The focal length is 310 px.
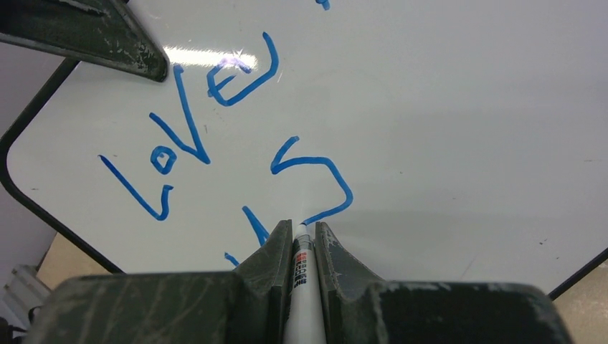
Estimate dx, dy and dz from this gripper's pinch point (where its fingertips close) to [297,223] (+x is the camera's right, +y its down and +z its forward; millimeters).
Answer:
(-5, 1, 32)

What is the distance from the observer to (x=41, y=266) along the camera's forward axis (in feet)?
1.861

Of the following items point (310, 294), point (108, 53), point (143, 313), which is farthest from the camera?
point (108, 53)

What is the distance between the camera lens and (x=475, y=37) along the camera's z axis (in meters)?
0.160

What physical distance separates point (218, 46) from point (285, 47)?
0.113 ft

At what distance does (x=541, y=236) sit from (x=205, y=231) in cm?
19.9

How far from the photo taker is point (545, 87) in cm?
16.6

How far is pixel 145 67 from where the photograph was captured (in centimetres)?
15.5

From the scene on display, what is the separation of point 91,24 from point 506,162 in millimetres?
226

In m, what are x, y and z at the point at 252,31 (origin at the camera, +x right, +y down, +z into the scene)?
(-0.029, -0.074, 0.158)

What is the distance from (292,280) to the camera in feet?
0.307

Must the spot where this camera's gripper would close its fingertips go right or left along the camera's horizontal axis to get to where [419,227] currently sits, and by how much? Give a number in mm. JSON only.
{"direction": "right", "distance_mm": 66}

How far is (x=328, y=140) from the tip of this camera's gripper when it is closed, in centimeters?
5.2

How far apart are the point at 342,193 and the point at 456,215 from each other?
0.223 feet

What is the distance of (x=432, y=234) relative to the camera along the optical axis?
183 millimetres

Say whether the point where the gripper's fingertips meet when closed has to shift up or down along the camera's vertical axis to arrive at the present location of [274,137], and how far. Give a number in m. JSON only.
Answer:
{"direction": "up", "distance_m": 0.047}

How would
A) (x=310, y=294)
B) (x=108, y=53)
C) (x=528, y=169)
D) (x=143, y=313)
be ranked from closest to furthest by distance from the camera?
(x=143, y=313), (x=310, y=294), (x=108, y=53), (x=528, y=169)

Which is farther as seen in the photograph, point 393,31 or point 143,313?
point 393,31

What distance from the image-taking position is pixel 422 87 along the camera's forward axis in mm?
165

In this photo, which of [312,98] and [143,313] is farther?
[312,98]

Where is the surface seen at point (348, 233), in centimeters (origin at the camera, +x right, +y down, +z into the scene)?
(2.2, 3.3, 18.2)

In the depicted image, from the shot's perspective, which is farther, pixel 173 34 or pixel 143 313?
pixel 173 34

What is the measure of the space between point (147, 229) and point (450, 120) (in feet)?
0.600

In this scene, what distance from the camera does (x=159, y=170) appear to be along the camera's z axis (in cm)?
17.3

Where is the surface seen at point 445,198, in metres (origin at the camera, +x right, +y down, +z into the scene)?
(0.078, 0.013, 0.178)

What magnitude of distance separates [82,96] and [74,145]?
27 millimetres

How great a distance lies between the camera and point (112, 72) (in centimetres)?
16.1
